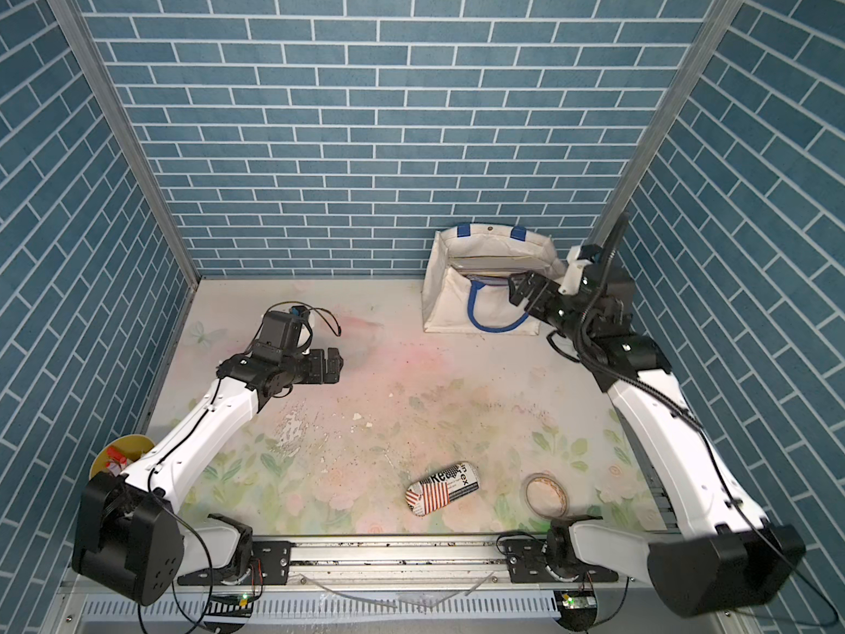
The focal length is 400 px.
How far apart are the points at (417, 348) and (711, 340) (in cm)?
61.6
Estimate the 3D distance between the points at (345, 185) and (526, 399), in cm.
70.0
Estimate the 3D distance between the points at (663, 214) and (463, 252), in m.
0.454
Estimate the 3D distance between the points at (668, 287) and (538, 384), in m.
0.357
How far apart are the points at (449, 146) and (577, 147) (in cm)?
30.7
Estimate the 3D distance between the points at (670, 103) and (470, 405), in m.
0.784
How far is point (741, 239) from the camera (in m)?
0.718
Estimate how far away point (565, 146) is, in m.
0.950
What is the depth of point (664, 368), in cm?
49.9
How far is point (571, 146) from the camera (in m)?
0.952
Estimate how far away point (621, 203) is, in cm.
104.0
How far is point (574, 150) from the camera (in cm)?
95.8
